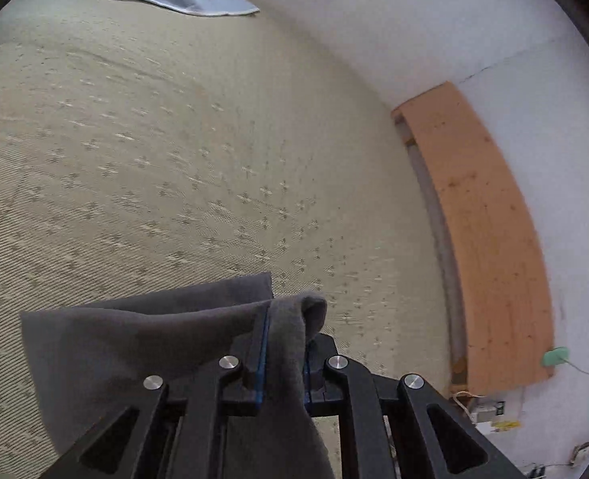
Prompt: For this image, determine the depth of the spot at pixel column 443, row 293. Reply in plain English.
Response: Its depth is about 33.9 inches.

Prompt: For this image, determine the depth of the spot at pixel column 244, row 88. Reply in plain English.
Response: Its depth is about 16.0 inches.

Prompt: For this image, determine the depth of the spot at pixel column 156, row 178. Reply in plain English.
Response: Its depth is about 9.6 inches.

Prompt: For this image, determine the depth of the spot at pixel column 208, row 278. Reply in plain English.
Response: Its depth is about 10.0 inches.

